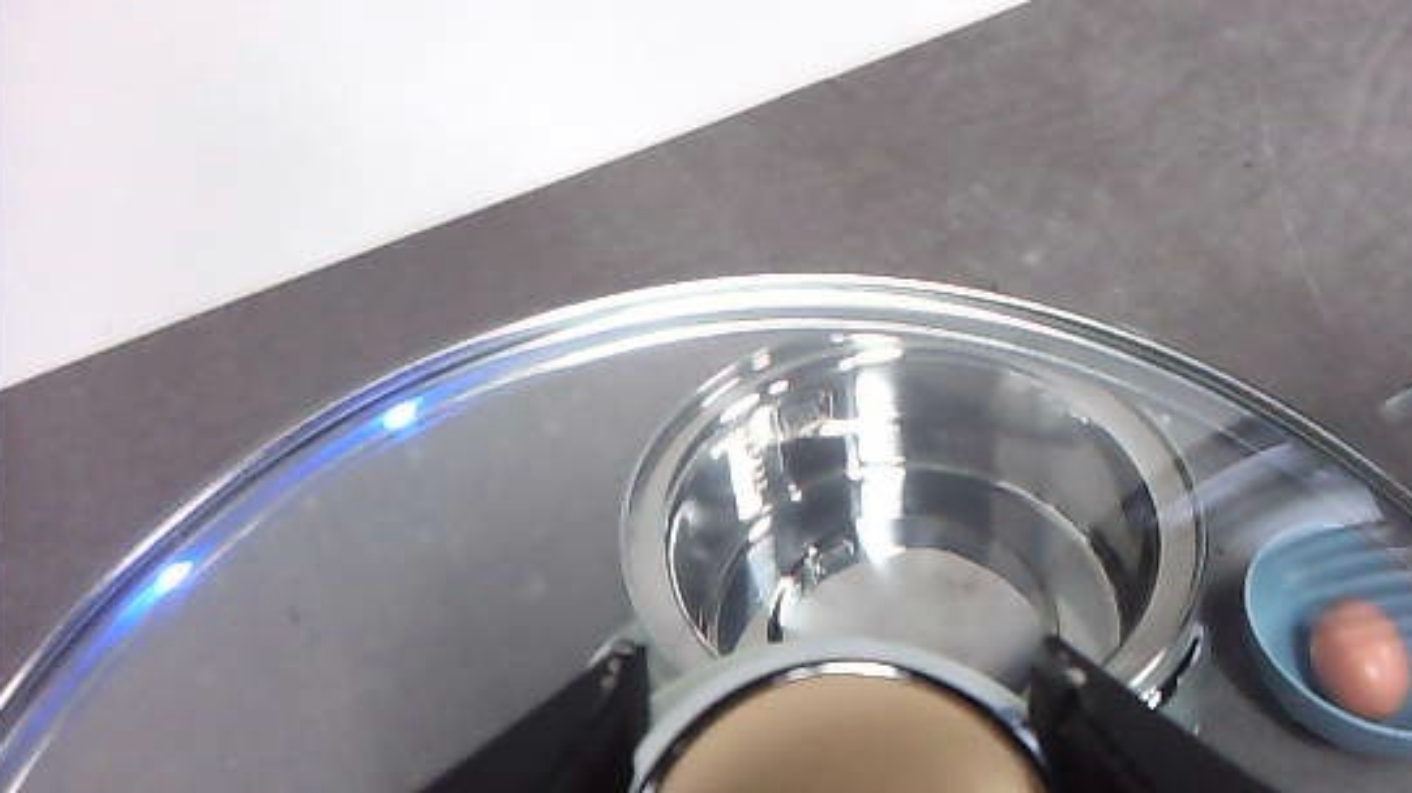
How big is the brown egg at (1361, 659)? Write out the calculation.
Real span ≈ 5.2 cm
Edge pixels: (1361, 601), (1361, 716)
Span in the image = 716 − 601 = 115 px
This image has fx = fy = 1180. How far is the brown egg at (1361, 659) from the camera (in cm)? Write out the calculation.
Depth = focal length × real span / span in the image = 1180 × 5.2 / 115 = 53.4 cm
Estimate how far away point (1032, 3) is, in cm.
102.9
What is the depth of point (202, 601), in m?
0.173
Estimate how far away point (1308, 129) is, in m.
0.870
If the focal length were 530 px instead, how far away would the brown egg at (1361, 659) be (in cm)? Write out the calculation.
Depth = focal length × real span / span in the image = 530 × 5.2 / 115 = 24.0 cm
